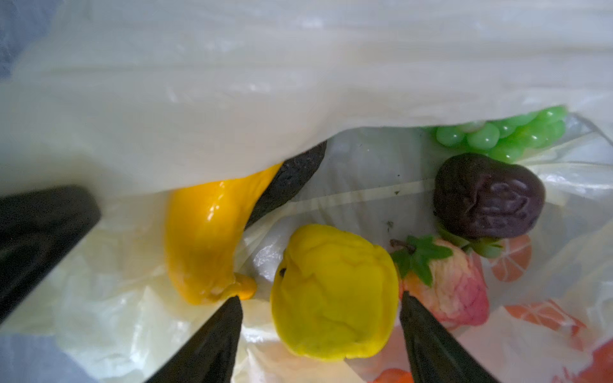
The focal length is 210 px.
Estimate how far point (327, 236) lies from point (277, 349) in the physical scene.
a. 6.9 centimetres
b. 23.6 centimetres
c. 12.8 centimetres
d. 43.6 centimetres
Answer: a
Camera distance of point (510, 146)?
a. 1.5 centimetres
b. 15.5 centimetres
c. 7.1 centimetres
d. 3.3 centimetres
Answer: b
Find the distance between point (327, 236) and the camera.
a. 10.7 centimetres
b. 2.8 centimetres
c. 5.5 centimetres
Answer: a
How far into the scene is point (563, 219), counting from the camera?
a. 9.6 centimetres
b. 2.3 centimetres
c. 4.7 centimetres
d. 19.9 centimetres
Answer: d
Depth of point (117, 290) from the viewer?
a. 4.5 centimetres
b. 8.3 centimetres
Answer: b
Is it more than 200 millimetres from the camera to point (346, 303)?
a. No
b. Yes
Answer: a
